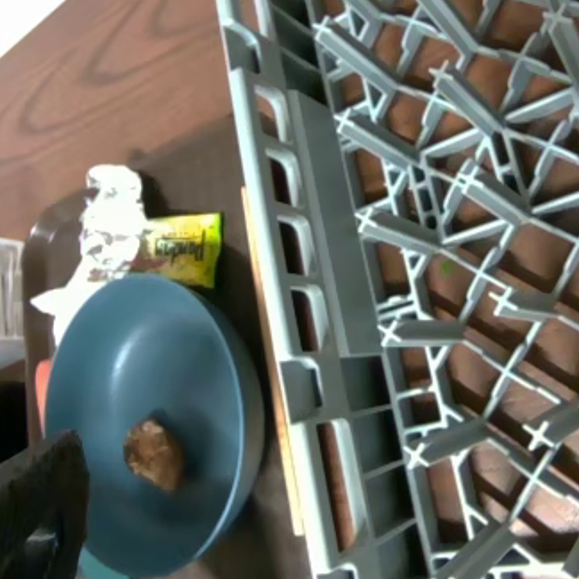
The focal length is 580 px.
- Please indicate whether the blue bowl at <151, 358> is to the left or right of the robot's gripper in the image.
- left
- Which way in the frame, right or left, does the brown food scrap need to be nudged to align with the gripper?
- right
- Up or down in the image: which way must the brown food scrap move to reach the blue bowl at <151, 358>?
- up
